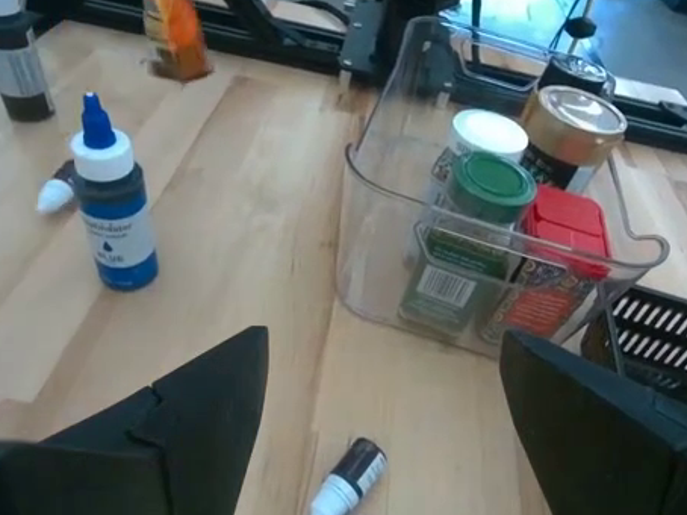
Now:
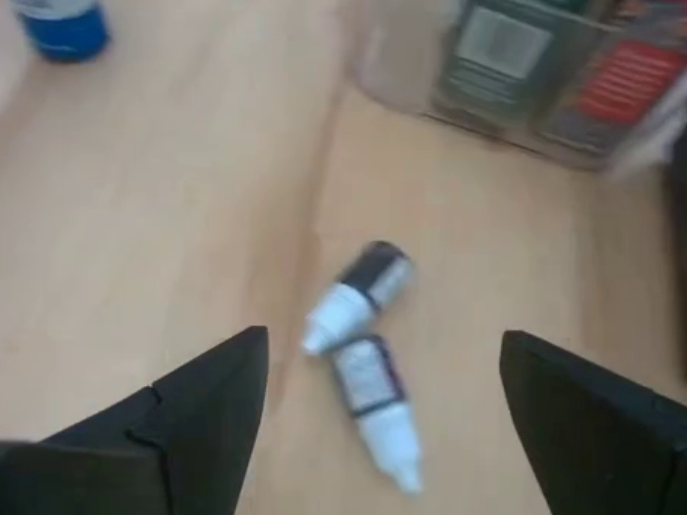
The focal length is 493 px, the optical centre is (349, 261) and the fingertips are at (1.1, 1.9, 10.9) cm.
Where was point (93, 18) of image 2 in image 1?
[149, 263]
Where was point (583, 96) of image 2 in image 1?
[510, 316]
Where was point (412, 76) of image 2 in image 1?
[384, 297]
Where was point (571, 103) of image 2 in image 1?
[502, 320]
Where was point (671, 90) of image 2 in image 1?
[571, 314]
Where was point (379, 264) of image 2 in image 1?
[361, 458]
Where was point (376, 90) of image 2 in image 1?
[356, 306]
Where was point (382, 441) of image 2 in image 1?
out of view
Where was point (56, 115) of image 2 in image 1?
[118, 335]
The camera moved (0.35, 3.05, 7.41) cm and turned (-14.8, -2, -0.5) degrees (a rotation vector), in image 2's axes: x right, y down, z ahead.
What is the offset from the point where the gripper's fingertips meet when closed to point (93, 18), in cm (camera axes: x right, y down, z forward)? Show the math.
In image 1: (149, 263)
Lens distortion: small
Without the rotation = (149, 263) rotated by (14.8, 2, 0.5) degrees = (163, 132)
Parallax in y = 132 - 18 = 114 px
Pixels from centre = 132 - 261 = -129 px
Depth = (focal length * move down - pixels from centre * move ahead) / parallax = (493 * 3.05 - (-129) * 7.41) / 114 = (1503.65 - (-955.89)) / 114 = 2459.54 / 114 = 21.6 cm
Right of the camera ~ -11.4 cm
Down from the camera ~ -10.8 cm
From the fingertips = (right, down, depth) - fingertips = (-11.4, -10.8, 21.6) - (1.1, 1.9, 10.9) = (-12.5, -12.7, 10.7) cm
If I closed now, would that point be between the fingertips? no
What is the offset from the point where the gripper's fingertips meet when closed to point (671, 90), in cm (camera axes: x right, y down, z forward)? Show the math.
In image 1: (571, 314)
Lens distortion: small
Without the rotation = (571, 314) rotated by (14.8, 2, 0.5) degrees = (593, 188)
Parallax in y = 188 - 90 = 98 px
Pixels from centre = 188 - 261 = -73 px
Depth = (focal length * move down - pixels from centre * move ahead) / parallax = (493 * 3.05 - (-73) * 7.41) / 98 = (1503.65 - (-540.93)) / 98 = 2044.58 / 98 = 20.9 cm
Right of the camera ~ 13.9 cm
Down from the camera ~ -7.3 cm
From the fingertips = (right, down, depth) - fingertips = (13.9, -7.3, 20.9) - (1.1, 1.9, 10.9) = (12.8, -9.2, 10.0) cm
If I closed now, would that point be between the fingertips? no
